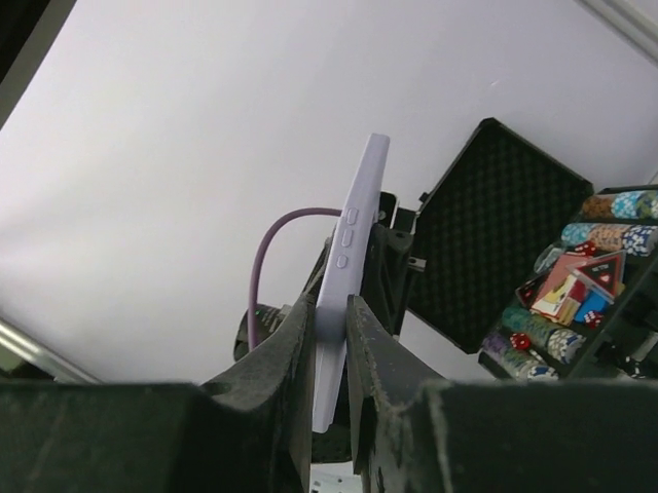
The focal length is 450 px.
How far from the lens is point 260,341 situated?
35.7 cm

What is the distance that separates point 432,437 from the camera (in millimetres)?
35

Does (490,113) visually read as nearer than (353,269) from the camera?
No

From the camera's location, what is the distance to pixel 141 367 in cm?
80.7

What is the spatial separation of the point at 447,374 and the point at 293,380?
763mm

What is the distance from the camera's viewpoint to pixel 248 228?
2.532 feet

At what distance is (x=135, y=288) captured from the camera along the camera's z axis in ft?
2.59

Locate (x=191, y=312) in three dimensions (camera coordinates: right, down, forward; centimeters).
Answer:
(-24.4, 11.8, 79.2)

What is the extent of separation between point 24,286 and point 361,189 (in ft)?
2.69

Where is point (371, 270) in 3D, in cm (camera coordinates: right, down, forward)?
(2.3, 1.3, 23.5)

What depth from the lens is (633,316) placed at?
47.9cm

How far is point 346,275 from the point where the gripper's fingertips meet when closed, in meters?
0.02

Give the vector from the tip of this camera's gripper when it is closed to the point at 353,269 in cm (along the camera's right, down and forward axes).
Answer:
(0.8, -1.1, 2.1)

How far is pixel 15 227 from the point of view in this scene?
781 mm

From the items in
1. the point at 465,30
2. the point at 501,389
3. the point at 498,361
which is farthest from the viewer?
the point at 465,30

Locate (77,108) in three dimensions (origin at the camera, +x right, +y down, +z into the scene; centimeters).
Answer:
(-42.4, -23.3, 75.4)

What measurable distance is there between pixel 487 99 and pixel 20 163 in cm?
80.4

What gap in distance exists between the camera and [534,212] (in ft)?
2.30

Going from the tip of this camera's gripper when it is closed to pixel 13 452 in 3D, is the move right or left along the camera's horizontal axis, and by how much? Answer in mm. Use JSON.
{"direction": "left", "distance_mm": 24}

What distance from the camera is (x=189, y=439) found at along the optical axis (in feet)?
0.11

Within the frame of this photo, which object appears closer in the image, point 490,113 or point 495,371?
point 495,371

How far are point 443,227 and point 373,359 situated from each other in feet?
2.14

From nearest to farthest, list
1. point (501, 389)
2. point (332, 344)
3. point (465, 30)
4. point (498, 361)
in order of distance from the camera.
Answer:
point (501, 389)
point (332, 344)
point (498, 361)
point (465, 30)

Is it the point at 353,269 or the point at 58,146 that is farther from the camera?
the point at 58,146

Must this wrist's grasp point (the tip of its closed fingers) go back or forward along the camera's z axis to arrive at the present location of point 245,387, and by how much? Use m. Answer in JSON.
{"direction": "back", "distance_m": 0.074}

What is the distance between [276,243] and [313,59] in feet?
1.03

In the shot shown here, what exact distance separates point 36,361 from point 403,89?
0.79m
